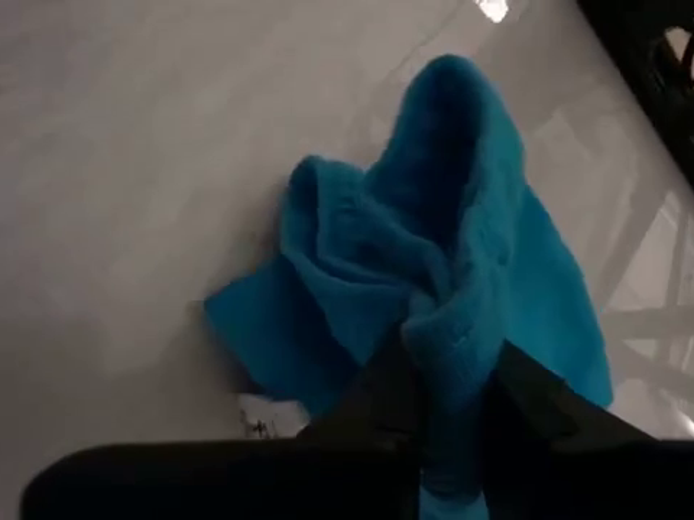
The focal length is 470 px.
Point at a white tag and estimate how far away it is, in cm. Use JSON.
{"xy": [275, 419], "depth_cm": 15.6}
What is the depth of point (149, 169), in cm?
15.2
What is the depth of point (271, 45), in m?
0.188
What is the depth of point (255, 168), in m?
0.175
